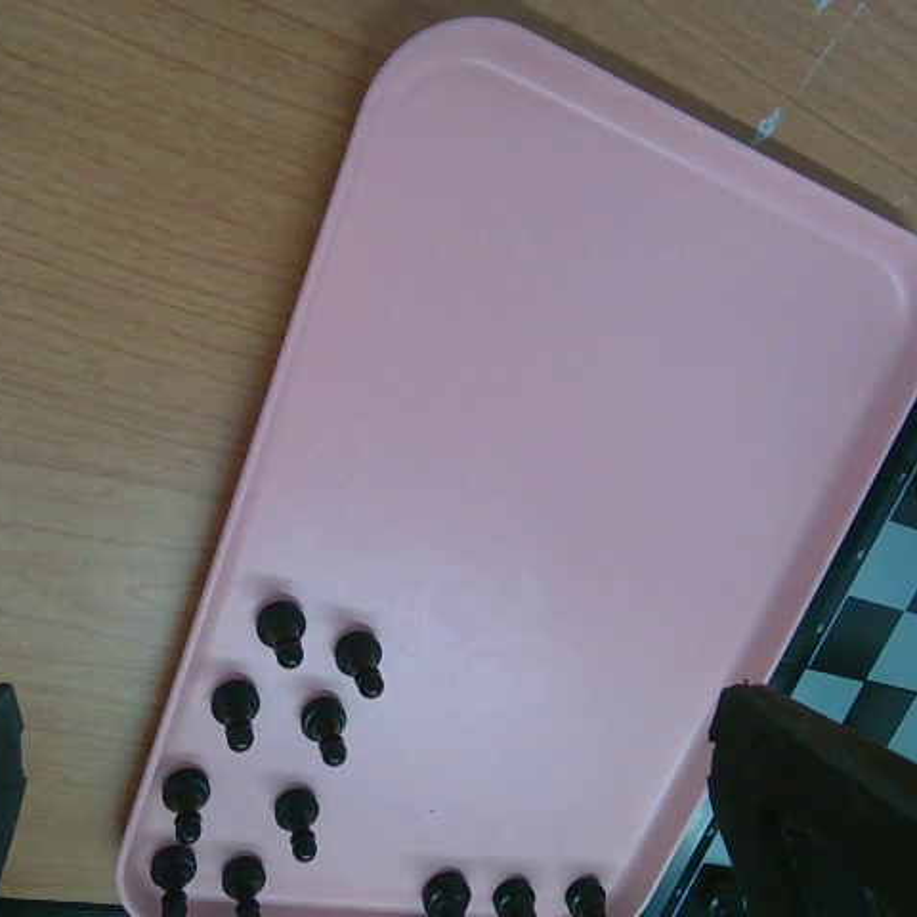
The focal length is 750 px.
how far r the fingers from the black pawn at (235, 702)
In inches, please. about 6.1 inches
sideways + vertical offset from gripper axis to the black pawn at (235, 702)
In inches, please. 1.6 inches to the left / 3.9 inches down
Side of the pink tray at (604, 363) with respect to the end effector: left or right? right
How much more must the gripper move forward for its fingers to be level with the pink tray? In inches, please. about 6.4 inches
